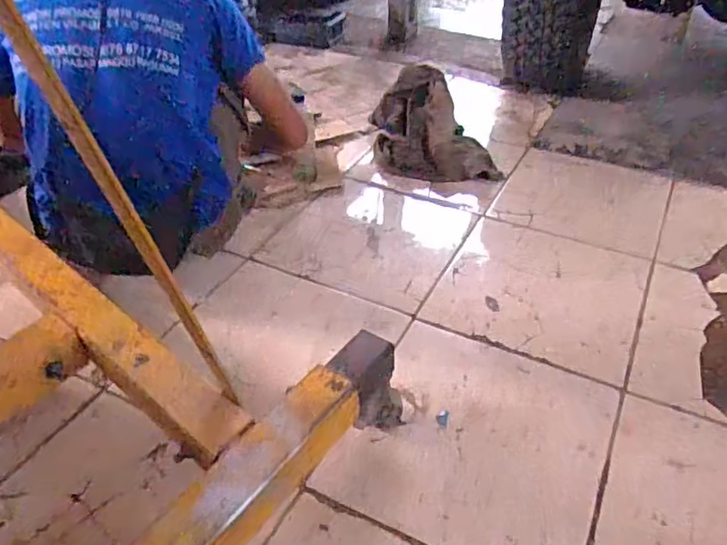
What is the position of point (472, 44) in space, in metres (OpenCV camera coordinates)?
(0.426, -0.893, 2.247)

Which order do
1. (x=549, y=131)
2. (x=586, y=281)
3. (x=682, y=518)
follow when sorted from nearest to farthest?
(x=682, y=518) < (x=586, y=281) < (x=549, y=131)

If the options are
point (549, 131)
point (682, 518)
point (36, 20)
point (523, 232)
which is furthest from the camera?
point (549, 131)

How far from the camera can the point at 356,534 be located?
79.8 cm

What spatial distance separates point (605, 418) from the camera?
92.7cm

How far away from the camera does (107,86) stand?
3.219ft

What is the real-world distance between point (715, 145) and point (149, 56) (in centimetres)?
143.1

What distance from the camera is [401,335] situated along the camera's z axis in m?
1.079

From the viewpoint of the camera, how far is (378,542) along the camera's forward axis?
0.789 m

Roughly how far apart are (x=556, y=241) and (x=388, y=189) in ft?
1.456

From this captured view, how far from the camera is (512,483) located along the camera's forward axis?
2.773 ft

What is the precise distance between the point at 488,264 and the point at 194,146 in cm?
64.1

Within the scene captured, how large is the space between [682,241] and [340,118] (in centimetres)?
100.5

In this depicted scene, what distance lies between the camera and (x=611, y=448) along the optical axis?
0.886m

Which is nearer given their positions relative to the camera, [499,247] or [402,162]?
[499,247]

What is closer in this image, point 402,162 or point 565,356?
point 565,356

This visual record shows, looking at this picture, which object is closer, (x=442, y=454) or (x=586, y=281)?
(x=442, y=454)

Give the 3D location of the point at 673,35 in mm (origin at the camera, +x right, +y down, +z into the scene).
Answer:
(1225, -937, 2229)

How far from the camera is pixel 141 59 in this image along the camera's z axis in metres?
0.998

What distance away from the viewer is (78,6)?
3.224ft

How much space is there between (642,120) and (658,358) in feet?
3.074

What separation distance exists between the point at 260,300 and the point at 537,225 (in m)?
0.658

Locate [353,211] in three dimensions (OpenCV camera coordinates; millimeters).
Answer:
(-23, -147, 1403)
